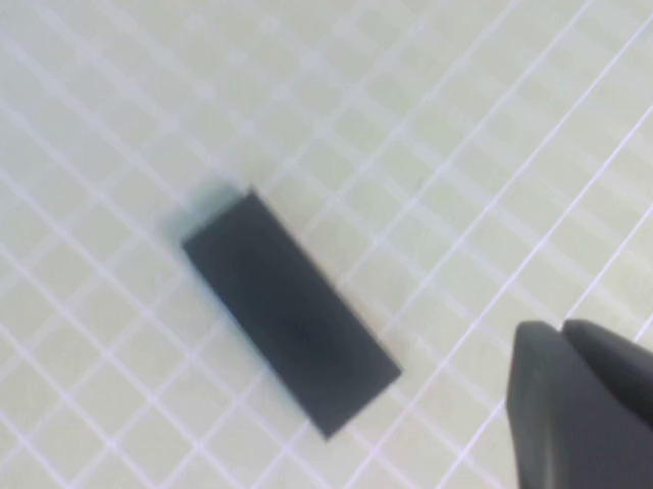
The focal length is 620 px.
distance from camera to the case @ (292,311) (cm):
42.4
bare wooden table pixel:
not in frame
